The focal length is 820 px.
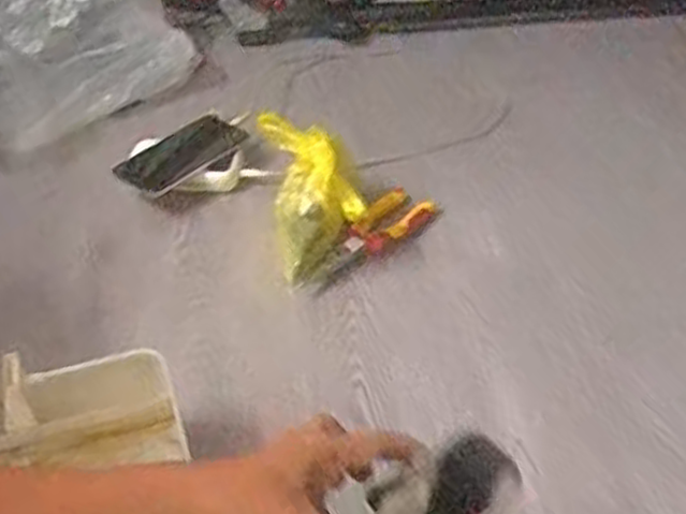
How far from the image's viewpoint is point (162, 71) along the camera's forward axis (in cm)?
112.8

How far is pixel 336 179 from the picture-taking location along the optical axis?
819mm

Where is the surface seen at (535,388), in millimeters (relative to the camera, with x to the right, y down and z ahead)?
(187, 129, 805)

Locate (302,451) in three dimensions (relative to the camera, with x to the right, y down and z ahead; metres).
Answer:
(-0.023, 0.110, 0.470)

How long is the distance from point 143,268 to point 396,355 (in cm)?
27.6

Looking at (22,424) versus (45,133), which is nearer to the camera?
(22,424)

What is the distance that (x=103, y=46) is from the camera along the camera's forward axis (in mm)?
1117

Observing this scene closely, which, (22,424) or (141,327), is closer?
(22,424)

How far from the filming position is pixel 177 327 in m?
0.80

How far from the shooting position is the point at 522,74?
3.854 ft

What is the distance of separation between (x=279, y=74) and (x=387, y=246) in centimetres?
39.5

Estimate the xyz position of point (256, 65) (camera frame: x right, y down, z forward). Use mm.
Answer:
(-125, -275, 1177)

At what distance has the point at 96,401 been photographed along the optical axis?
0.61 meters

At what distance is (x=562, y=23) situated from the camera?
1.24m

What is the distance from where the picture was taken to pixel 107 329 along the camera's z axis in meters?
0.78

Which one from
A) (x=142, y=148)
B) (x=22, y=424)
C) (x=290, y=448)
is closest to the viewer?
(x=290, y=448)

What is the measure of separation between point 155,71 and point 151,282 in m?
0.41

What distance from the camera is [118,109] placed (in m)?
1.10

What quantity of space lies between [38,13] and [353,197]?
1.889 ft

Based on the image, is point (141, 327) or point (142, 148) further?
point (142, 148)

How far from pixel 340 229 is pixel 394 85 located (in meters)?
0.40

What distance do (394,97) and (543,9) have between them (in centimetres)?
30.7

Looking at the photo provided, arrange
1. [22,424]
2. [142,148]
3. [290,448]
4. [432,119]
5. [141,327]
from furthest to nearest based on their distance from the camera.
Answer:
[432,119] → [142,148] → [141,327] → [22,424] → [290,448]
